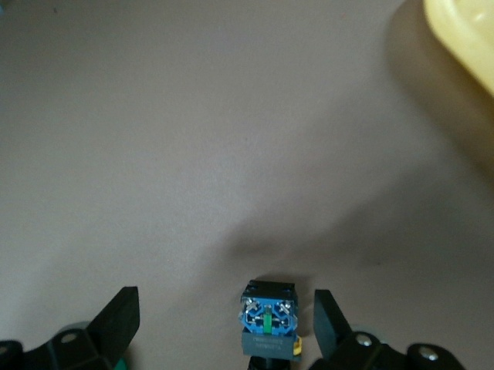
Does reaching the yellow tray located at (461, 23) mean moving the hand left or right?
right
